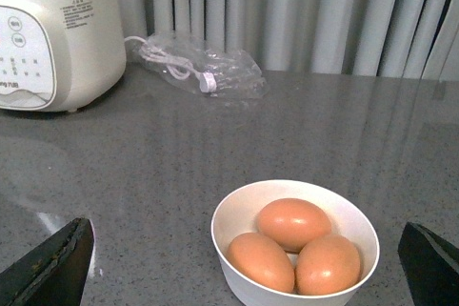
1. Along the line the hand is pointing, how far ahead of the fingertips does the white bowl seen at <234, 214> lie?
6.3 in
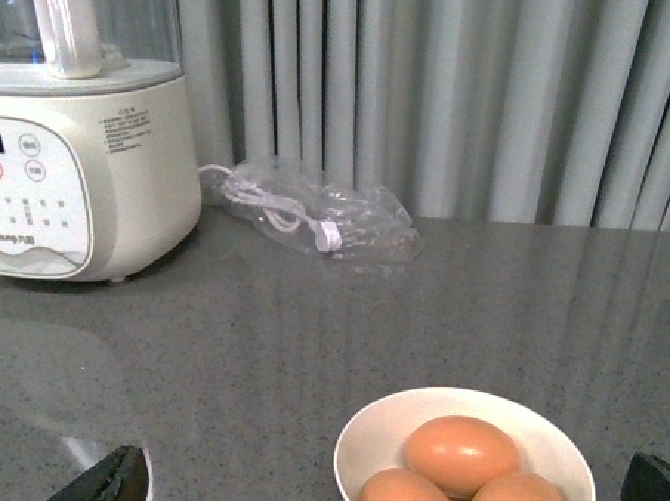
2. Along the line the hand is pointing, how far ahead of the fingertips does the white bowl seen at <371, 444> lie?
6.3 in
